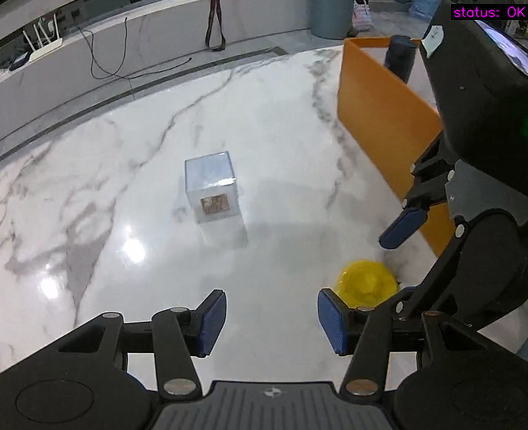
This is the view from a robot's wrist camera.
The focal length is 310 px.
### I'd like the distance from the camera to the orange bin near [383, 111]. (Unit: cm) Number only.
28.9

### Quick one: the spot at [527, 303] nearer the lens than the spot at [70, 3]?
yes

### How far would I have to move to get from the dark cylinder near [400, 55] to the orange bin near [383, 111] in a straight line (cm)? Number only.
6.2

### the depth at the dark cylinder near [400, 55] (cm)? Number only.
26.0

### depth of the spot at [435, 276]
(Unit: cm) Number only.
13.0

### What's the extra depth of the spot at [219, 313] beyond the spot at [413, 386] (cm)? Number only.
7.0

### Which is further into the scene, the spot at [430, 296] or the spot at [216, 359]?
spot at [216, 359]

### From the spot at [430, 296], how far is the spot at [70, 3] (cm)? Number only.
185.9

